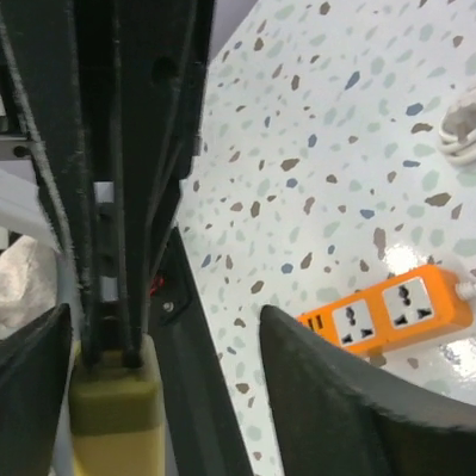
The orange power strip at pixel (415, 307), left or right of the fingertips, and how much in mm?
right 191
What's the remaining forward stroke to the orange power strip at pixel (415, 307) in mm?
119
